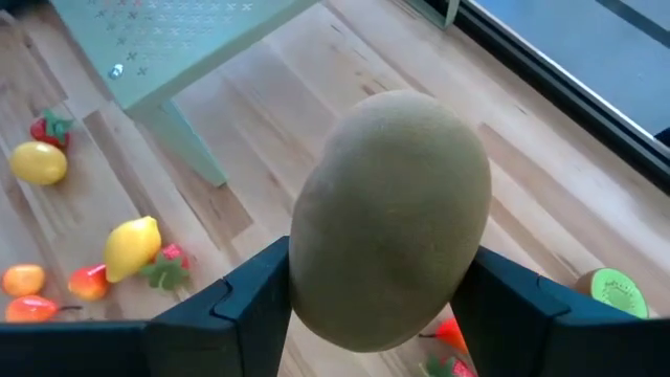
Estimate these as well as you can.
Give the depth of the tan oval fruit seen at column 393, row 219 relative to the camera.
[1] 8 cm
[2] 13 cm
[1]
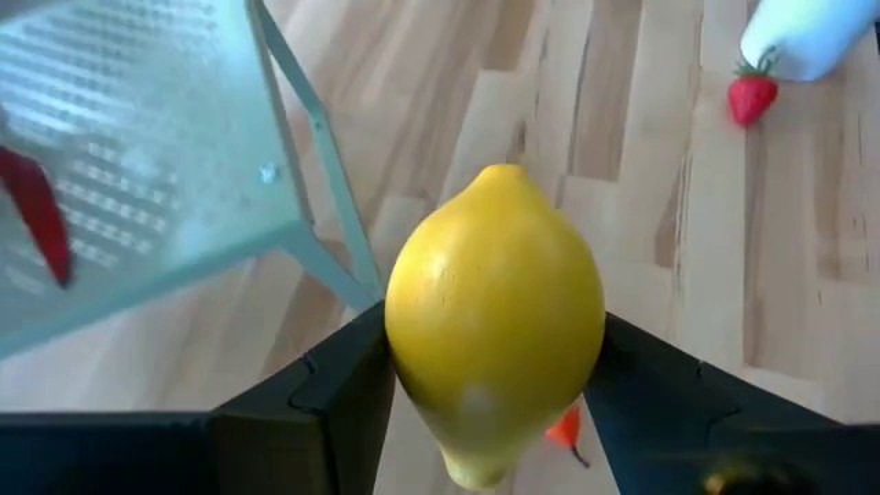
Give the depth of the yellow toy lemon seen at column 495, row 316 relative to the camera.
[1] 11 cm
[2] 5 cm
[3] 8 cm
[3]
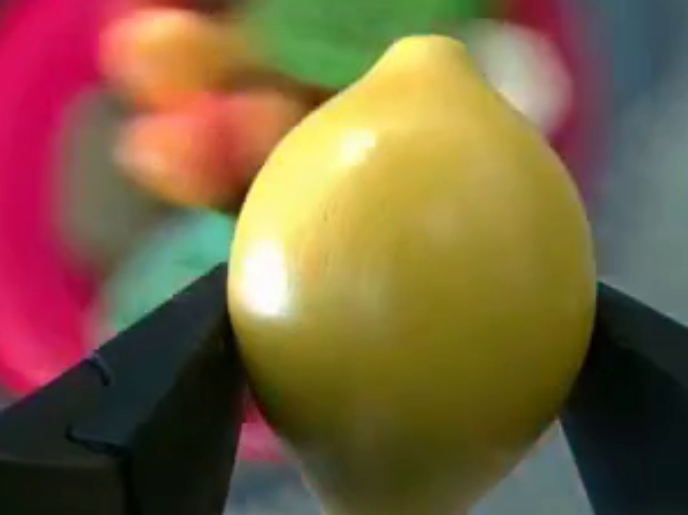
Give the depth of the yellow lemon seen at column 413, row 290 relative to the camera.
[1] 16 cm
[2] 8 cm
[2]
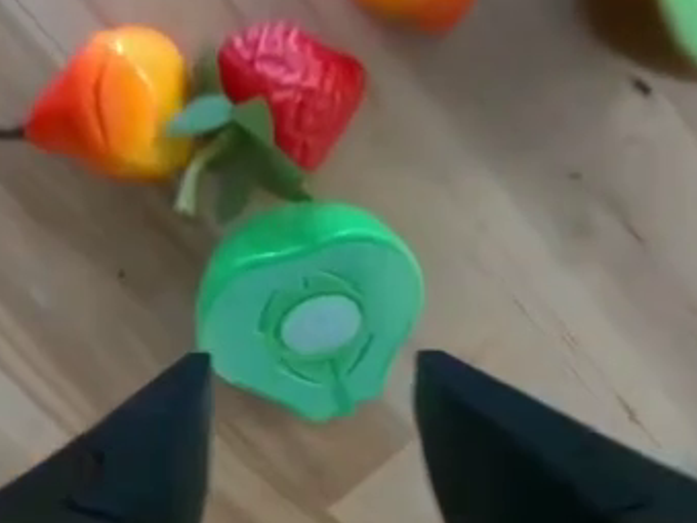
Give the depth of the green fruit slice seen at column 310, row 329 relative to the camera.
[1] 25 cm
[2] 13 cm
[2]
